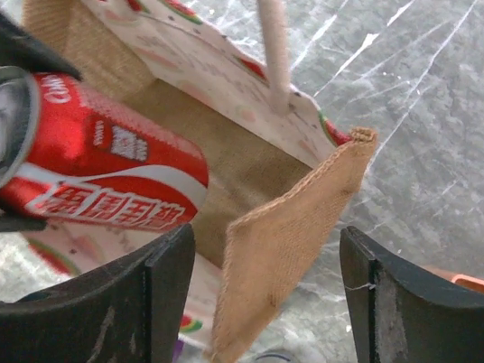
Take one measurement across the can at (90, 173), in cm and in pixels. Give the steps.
Real size ≈ 6.0 cm
Edge pixels: (84, 223), (101, 94)
Size in pixels = √((101 − 84)² + (223 − 94)²) = 130 px
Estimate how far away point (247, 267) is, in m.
0.17
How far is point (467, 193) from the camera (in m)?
0.29
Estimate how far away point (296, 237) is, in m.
0.20
